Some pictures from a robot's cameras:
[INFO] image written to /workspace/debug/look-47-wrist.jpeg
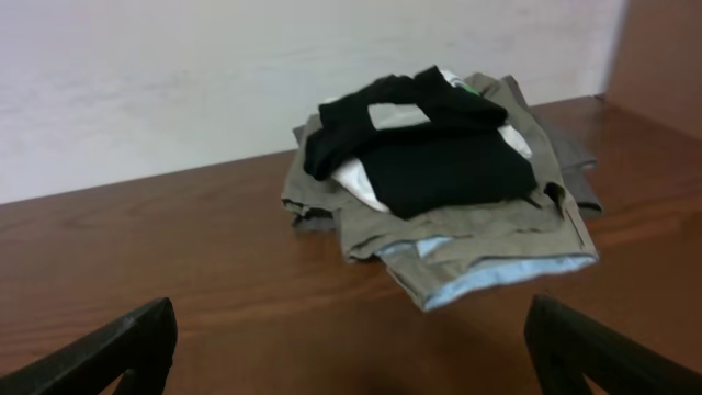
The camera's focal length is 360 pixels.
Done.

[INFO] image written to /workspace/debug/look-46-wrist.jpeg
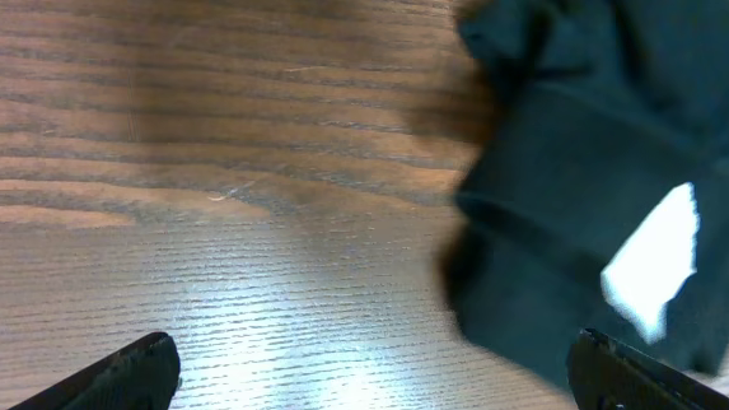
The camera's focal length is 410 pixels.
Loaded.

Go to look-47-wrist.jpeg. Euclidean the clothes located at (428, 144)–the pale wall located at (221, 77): 355 mm
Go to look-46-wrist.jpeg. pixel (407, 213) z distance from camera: 219 mm
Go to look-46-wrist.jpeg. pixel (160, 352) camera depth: 89 mm
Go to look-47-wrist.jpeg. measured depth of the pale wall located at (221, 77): 534 mm
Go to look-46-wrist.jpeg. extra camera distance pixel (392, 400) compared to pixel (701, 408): 167 mm
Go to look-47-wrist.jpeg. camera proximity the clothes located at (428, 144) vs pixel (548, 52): the clothes located at (428, 144)
